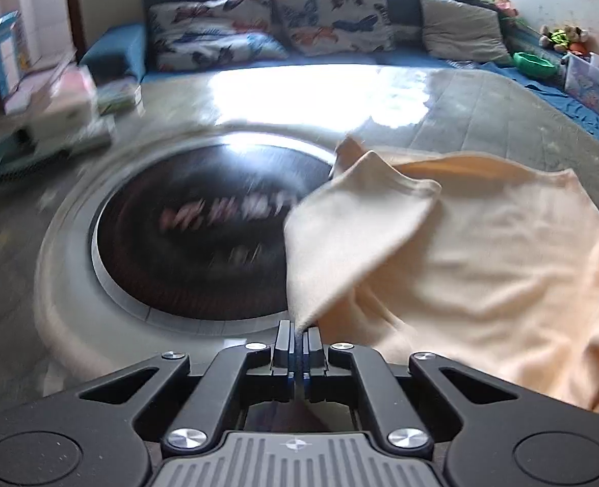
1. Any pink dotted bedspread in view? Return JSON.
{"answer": false}
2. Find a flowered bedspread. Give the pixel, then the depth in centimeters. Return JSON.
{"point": null, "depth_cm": null}
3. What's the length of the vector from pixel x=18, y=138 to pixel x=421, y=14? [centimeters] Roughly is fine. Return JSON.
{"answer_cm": 227}
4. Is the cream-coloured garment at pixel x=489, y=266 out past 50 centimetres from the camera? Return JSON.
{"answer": false}
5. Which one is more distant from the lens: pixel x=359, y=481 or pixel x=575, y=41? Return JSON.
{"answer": "pixel x=575, y=41"}
